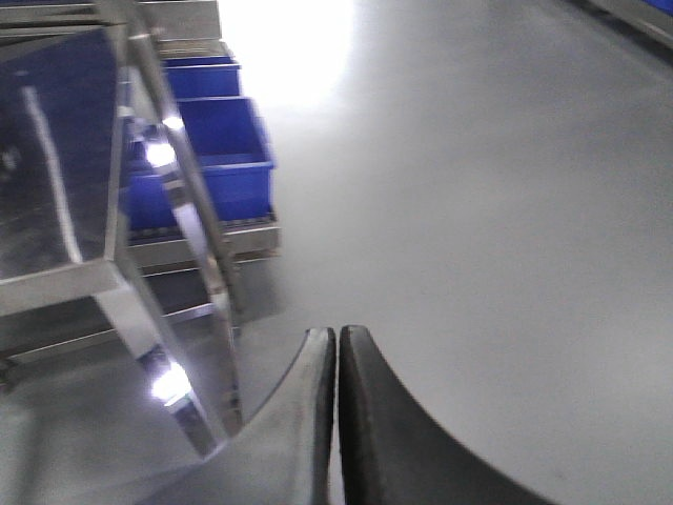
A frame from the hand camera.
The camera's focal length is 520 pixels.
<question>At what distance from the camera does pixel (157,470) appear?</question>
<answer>115.7 centimeters</answer>
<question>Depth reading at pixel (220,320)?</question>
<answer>119.6 centimeters</answer>
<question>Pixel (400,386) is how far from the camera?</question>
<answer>8.8 centimeters</answer>
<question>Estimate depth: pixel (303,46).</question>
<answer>249.7 centimeters</answer>
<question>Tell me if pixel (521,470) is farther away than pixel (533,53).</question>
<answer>no</answer>
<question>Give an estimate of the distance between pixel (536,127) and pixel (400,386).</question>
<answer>196.5 centimeters</answer>
